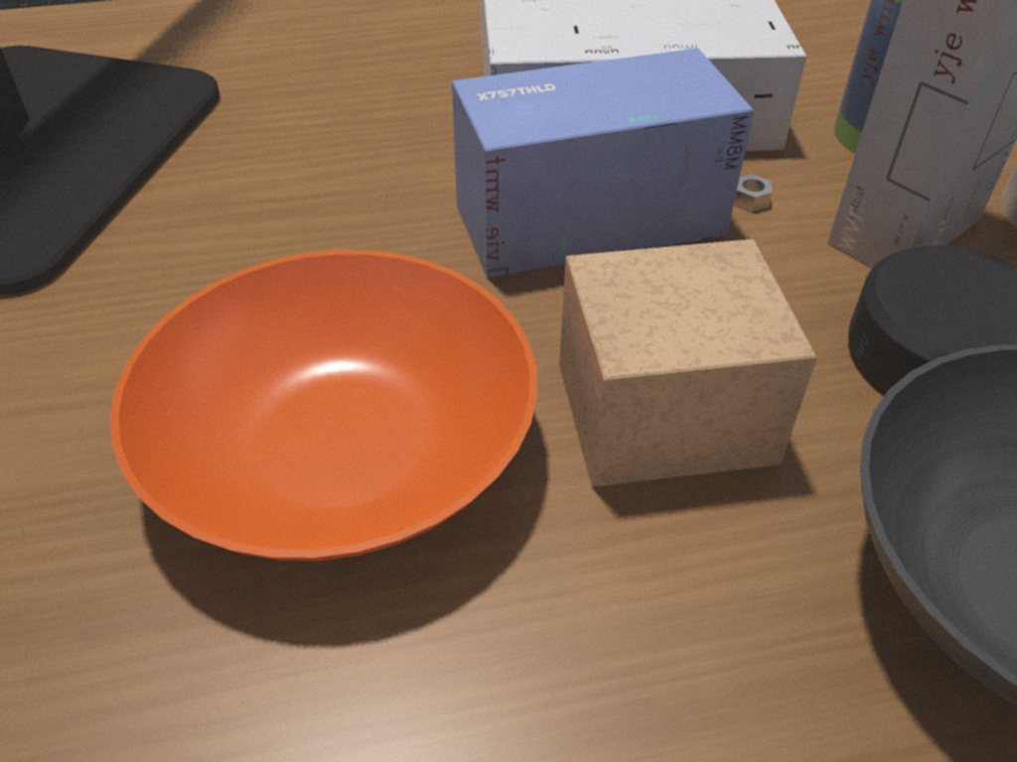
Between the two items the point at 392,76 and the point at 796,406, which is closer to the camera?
the point at 796,406

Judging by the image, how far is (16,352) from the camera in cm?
43.8

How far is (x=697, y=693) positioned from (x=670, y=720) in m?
0.014

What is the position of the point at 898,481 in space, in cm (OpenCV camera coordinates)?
(14.9, 3.9, 36.1)

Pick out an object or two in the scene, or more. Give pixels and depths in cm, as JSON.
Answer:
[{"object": "nut", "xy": [753, 192], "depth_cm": 51.3}, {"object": "box", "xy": [680, 361], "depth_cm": 34.6}]

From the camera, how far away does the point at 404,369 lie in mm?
424

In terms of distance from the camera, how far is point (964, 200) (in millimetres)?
477

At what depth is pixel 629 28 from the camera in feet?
1.766

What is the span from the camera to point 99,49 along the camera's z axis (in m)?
0.644

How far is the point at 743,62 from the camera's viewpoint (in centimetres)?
51.8

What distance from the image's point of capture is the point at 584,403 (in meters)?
0.382

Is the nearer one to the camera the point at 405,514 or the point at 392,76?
the point at 405,514

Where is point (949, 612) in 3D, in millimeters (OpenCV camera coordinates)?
(159, 84, 341)

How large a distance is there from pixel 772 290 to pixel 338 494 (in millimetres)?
191

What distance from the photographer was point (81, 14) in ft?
2.230

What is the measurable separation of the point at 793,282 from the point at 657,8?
7.69 inches

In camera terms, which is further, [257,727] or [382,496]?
[382,496]

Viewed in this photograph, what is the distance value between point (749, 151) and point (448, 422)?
27.8cm
